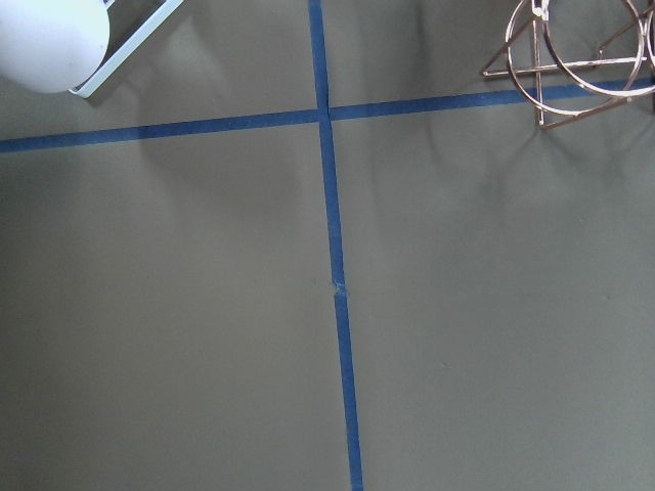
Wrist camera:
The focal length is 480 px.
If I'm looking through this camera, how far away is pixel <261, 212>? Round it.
That's 15 in.
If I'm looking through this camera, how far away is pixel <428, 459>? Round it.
That's 15 in.
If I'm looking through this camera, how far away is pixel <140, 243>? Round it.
That's 15 in.
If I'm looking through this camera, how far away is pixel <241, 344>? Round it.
That's 15 in.
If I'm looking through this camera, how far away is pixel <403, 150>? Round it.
That's 14 in.
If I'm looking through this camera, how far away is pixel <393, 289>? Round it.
That's 15 in.
